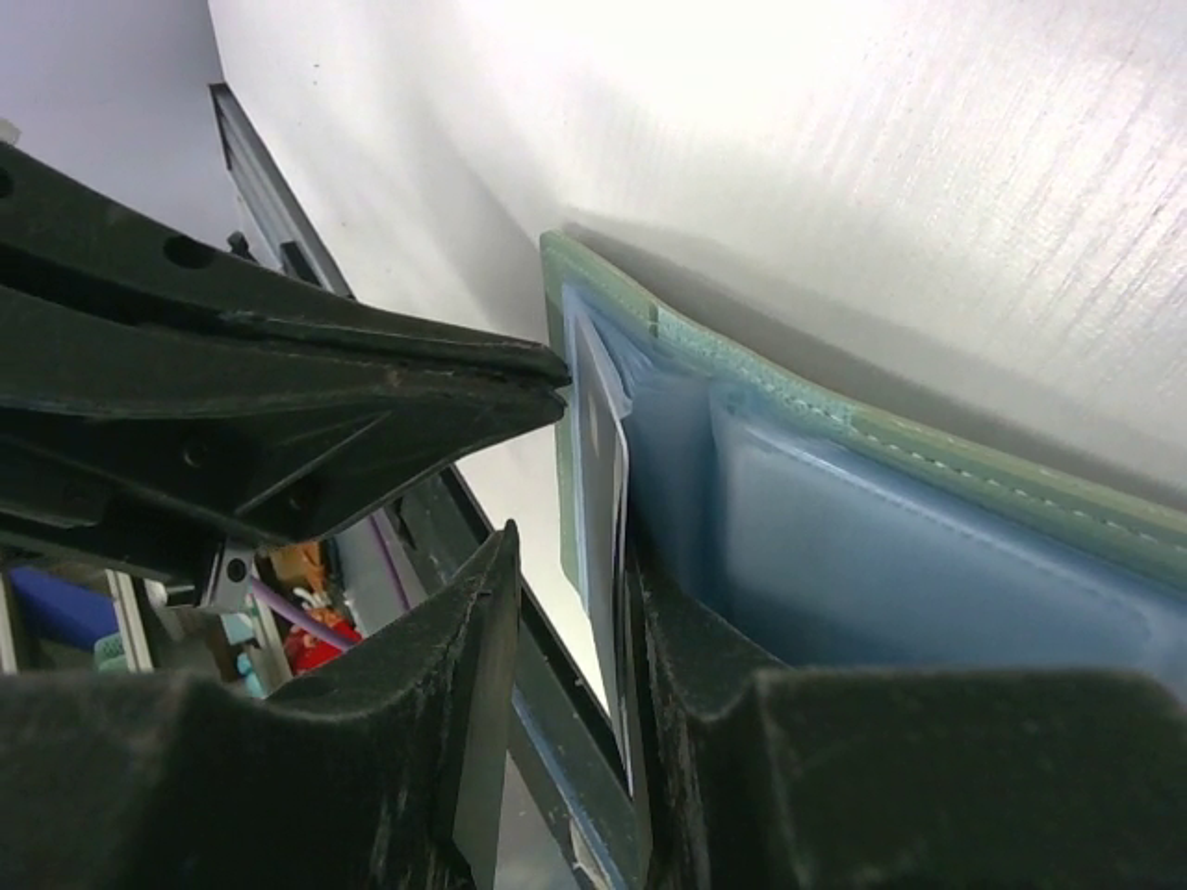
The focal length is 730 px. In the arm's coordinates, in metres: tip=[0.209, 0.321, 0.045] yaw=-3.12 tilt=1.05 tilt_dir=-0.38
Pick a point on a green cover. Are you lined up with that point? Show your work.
Green cover: pixel (1135, 533)
Spot straight below the gripper: (689, 498)
Gap right in the picture ≈ 0.081 m
Gap up in the picture ≈ 0.043 m, after correcting for the viewing angle (in raw pixels, the point is below the landing spot)
Picture right, in the arm's axes = (cos(yaw), sin(yaw)) = (cos(-3.12), sin(-3.12)) = (-1.000, -0.022)
Picture up, in the arm's axes = (-sin(yaw), cos(yaw)) = (0.022, -1.000)
Move = gap right × picture right + gap up × picture up = 0.081 × (-1.000, -0.022) + 0.043 × (0.022, -1.000) = (-0.080, -0.045) m
New position = tip + move = (0.209, 0.321) + (-0.080, -0.045) = (0.129, 0.276) m
Length of the move = √((-0.080)² + (-0.045)²) = 0.092 m
Lined up (within 0.02 m)? 0.092 ≥ 0.02, so no
